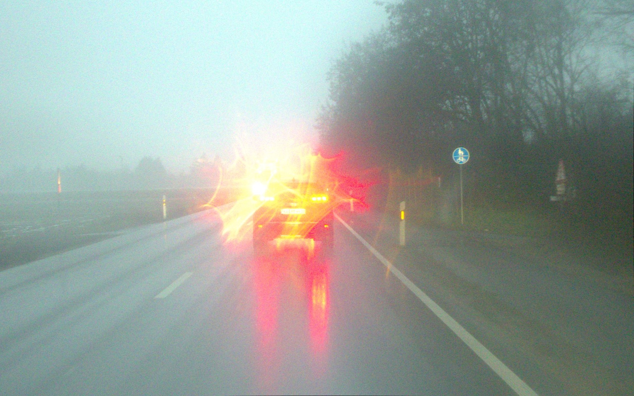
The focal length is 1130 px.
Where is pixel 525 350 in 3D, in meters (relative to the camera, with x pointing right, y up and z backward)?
(2.00, -1.48, -10.76)

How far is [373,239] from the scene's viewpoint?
23.4m

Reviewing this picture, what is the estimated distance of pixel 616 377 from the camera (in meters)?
9.63

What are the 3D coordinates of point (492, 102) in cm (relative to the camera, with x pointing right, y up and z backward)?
(645, 329, -4107)

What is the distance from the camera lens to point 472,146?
41230mm

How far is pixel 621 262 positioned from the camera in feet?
79.1

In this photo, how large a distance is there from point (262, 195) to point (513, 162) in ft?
78.4

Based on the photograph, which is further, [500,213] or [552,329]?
[500,213]

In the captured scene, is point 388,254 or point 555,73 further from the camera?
point 555,73

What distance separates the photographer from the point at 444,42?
48.9 m

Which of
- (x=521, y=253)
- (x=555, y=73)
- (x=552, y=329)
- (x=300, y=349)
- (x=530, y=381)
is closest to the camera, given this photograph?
(x=530, y=381)

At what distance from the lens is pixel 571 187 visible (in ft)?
112

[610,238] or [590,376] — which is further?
[610,238]

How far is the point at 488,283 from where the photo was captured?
682 inches

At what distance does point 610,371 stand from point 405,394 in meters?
3.03

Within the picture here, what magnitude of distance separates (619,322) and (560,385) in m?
5.07

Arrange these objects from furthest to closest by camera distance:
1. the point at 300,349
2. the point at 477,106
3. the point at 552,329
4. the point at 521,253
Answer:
the point at 477,106 → the point at 521,253 → the point at 300,349 → the point at 552,329

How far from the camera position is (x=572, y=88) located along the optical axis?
46883 mm

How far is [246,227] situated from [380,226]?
469 cm

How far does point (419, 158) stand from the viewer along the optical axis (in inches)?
1628

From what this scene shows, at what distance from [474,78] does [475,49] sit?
4.19 ft

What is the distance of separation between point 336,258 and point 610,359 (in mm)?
13148

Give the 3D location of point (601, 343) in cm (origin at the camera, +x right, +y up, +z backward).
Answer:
(296, -154, -1167)
